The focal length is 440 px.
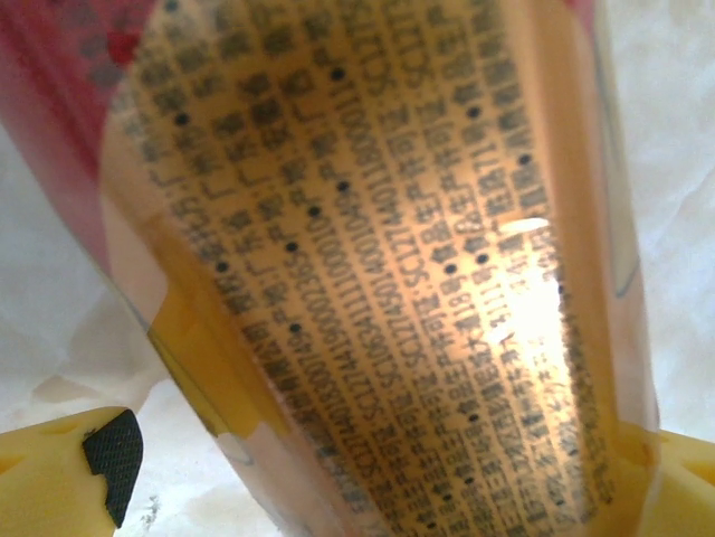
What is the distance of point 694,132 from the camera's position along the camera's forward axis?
0.326ft

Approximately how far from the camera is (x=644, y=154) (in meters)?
0.100

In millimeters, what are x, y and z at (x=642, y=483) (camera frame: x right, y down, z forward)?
(49, 35, 72)

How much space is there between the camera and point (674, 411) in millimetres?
122

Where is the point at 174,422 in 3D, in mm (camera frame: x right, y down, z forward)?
(-45, 39, 112)

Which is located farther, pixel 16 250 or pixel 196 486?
pixel 196 486

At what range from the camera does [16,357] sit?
10.4 centimetres

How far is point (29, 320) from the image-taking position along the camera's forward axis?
0.334ft

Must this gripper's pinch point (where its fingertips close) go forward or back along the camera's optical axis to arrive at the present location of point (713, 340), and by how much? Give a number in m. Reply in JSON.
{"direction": "forward", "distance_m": 0.022}

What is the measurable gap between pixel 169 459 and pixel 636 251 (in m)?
0.130

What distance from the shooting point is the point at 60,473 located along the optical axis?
0.070m

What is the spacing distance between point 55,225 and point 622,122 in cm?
12.8

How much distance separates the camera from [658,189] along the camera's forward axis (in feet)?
0.338

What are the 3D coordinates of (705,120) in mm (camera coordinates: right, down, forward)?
(81, -34, 99)

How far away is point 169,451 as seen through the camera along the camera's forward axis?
0.115 m

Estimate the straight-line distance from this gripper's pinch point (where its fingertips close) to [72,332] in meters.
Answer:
0.070

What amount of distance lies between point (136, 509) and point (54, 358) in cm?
4.8

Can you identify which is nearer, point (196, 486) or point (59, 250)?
point (59, 250)

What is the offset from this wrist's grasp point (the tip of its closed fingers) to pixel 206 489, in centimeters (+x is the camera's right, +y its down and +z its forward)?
(-4.0, 2.5, 2.5)

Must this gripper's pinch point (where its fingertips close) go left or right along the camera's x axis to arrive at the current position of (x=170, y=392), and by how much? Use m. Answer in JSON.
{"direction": "left", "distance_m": 0.046}

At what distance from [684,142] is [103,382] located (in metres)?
0.149

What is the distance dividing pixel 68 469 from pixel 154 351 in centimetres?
3.7

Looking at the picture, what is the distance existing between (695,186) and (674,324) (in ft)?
0.118

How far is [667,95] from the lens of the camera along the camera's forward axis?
9.7 centimetres
